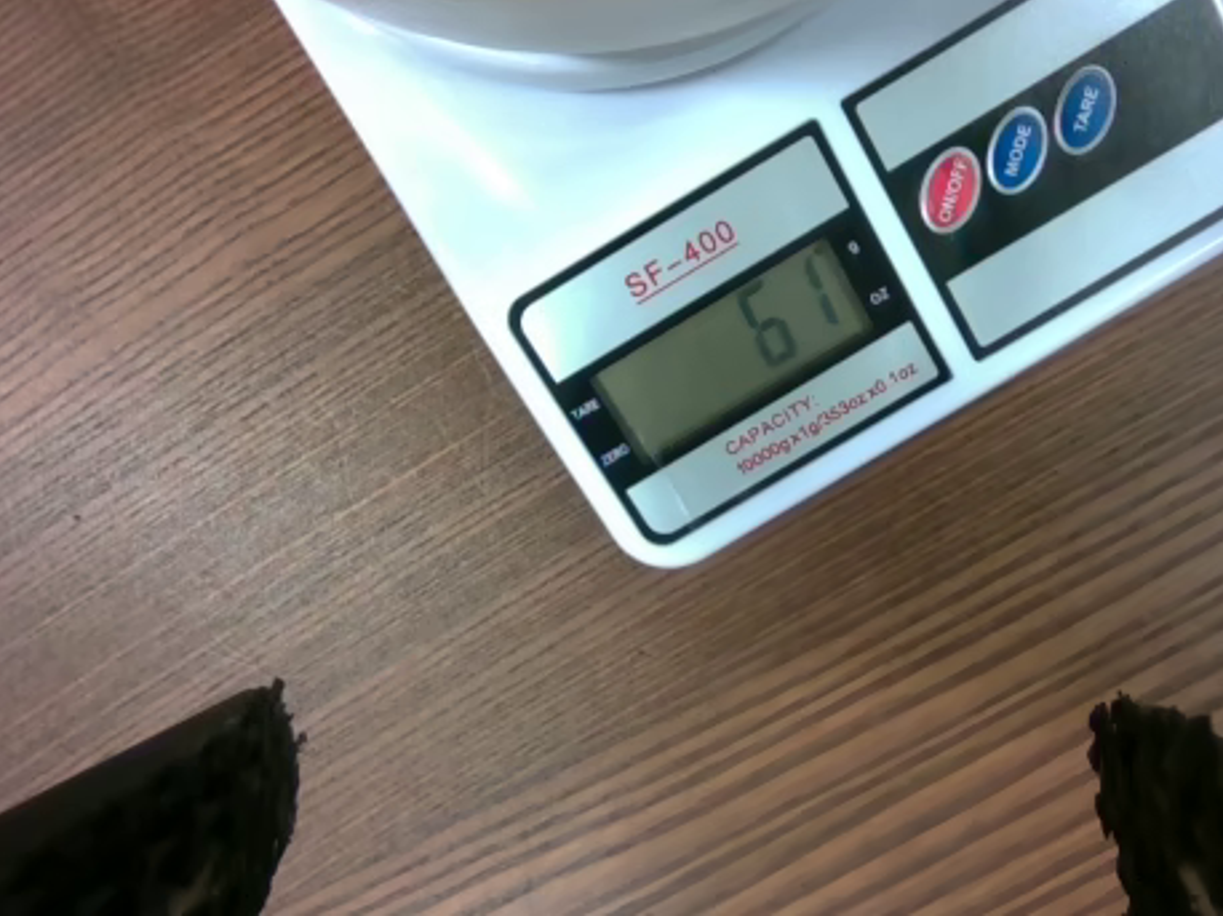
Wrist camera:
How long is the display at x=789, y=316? 5.0 centimetres.
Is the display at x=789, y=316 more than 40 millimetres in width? No.
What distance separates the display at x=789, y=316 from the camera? 16.4 centimetres.
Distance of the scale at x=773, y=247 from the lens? 16.1 centimetres.
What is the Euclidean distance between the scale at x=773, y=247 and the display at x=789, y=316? 1.3 centimetres.
